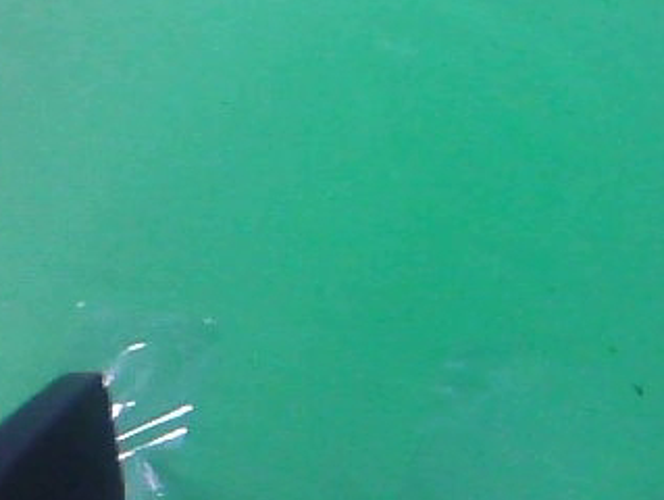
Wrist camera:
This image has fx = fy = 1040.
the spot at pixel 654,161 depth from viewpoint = 40.7 centimetres
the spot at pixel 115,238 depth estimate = 42.7 centimetres
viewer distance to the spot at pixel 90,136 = 44.4 centimetres
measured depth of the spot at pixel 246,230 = 42.0 centimetres
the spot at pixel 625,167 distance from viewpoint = 40.7 centimetres
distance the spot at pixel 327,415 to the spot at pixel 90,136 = 15.7 centimetres
